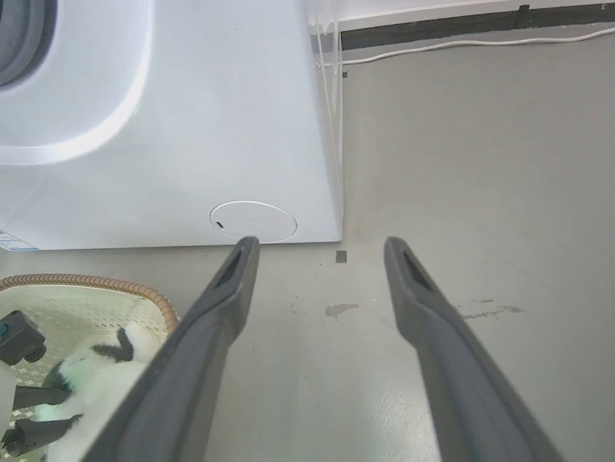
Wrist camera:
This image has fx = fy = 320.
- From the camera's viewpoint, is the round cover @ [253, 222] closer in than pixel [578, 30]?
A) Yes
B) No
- A)
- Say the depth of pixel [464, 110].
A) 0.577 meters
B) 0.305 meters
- A)
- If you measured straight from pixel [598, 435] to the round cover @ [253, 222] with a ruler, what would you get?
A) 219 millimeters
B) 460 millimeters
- B)
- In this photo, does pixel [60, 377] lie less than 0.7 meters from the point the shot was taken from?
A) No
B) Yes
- B)
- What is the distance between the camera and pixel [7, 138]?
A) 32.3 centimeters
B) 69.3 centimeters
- A)
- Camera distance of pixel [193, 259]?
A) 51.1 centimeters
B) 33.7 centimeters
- A)
